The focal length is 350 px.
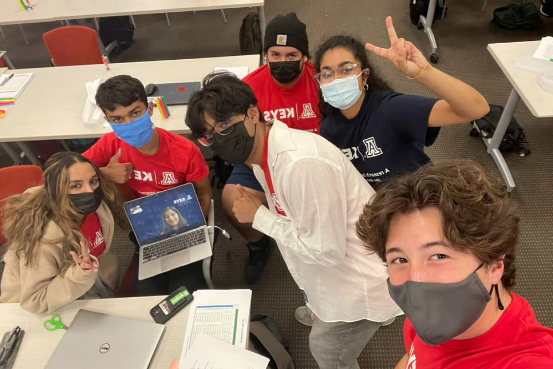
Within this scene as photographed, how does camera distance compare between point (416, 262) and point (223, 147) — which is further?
point (223, 147)

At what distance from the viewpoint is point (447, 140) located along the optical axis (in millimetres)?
2990

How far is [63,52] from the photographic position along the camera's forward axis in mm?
2945

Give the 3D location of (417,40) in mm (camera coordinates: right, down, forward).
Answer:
(1593, -1620, 3975)

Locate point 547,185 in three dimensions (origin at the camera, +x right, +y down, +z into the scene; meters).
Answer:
(2.00, 0.01, 2.60)

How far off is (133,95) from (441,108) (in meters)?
1.43

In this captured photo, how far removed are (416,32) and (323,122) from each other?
9.84 feet

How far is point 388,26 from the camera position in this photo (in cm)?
142

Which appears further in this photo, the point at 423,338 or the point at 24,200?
the point at 24,200

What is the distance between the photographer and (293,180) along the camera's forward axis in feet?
3.65

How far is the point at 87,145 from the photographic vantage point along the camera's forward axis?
3084 mm

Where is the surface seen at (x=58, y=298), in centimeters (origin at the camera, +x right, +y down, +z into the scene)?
(-86, 45, 139)

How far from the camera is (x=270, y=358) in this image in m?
1.70

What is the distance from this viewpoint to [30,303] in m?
1.37

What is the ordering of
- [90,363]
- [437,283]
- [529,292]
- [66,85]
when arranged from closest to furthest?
[437,283] → [90,363] → [529,292] → [66,85]

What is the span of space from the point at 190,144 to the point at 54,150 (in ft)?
5.51

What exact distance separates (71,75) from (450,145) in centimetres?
308

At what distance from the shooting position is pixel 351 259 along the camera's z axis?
1.29m

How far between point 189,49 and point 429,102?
3.59 metres

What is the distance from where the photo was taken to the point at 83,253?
1.45 m

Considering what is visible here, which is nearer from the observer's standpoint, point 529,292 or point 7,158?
point 529,292

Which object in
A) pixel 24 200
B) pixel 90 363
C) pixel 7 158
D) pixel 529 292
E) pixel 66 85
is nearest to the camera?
pixel 90 363

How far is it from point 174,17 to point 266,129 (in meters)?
4.19
